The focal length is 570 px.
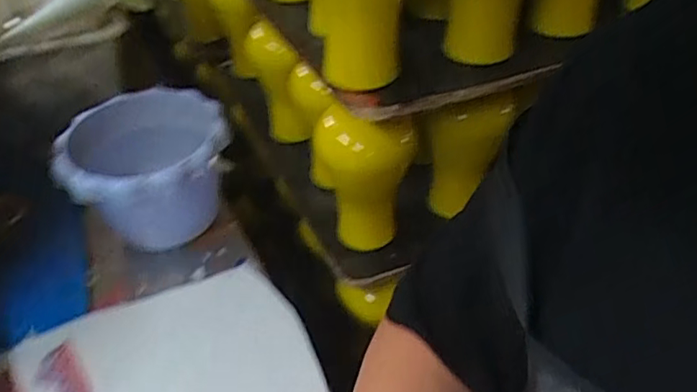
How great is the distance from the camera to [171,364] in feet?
1.56

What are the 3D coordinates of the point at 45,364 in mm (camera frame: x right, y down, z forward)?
(-252, 140, 471)

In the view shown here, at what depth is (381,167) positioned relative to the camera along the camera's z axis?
581 mm

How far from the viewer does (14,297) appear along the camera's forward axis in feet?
1.97

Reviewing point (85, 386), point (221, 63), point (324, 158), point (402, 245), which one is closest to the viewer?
point (85, 386)

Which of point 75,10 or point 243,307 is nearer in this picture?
point 243,307

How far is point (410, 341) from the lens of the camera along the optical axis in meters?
0.35

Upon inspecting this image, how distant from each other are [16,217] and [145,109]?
0.641 ft

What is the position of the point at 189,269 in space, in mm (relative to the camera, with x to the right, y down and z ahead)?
(-159, 74, 565)

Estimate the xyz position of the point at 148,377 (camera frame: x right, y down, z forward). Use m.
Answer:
(-0.166, 0.150, 0.469)

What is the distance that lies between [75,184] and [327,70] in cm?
32.0

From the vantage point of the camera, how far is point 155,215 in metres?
0.52

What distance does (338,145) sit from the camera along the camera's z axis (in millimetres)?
561

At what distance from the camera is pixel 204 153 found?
51.0cm

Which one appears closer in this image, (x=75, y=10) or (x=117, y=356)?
(x=117, y=356)

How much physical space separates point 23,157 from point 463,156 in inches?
21.10

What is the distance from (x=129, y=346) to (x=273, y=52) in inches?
16.90

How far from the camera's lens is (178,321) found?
0.50 meters

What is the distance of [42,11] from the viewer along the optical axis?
0.70 meters

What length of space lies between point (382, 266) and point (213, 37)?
2.284 feet

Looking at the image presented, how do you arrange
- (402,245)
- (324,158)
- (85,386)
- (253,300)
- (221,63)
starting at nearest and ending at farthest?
1. (85,386)
2. (253,300)
3. (324,158)
4. (402,245)
5. (221,63)

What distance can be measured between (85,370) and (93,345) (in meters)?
0.02

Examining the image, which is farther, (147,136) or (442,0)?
(147,136)
